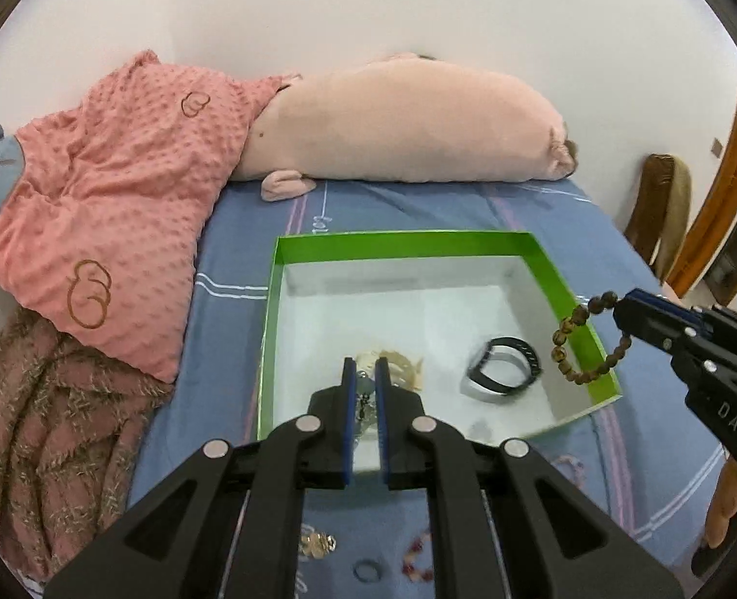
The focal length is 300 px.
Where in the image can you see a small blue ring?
(366, 570)

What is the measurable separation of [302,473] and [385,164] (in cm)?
44.8

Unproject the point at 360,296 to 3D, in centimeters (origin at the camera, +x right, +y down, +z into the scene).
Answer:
(-0.8, -0.3, 32.1)

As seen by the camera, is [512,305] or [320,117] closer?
[512,305]

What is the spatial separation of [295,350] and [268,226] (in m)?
0.21

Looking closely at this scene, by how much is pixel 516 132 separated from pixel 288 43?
1.598 feet

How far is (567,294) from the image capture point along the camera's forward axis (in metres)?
0.25

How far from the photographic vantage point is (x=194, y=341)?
0.27 metres

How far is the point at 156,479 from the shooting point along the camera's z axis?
0.18 meters

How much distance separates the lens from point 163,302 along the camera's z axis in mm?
235

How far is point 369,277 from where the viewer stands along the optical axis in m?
0.32

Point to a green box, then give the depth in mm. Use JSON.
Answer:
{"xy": [402, 242], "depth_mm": 288}

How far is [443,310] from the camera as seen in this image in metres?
0.32

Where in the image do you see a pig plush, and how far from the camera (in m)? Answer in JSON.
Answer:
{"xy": [402, 123], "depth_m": 0.396}

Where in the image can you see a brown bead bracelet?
(570, 344)

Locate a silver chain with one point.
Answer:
[363, 400]

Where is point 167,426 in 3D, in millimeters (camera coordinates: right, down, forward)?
(-183, 118, 210)

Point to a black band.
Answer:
[504,370]

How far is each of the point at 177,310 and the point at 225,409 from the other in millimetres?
110

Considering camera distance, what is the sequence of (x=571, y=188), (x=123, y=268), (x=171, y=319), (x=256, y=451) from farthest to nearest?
1. (x=571, y=188)
2. (x=171, y=319)
3. (x=123, y=268)
4. (x=256, y=451)

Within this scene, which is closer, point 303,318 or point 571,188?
point 303,318

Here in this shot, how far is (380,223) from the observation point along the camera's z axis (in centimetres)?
41.1

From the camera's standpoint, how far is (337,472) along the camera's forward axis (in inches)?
2.51
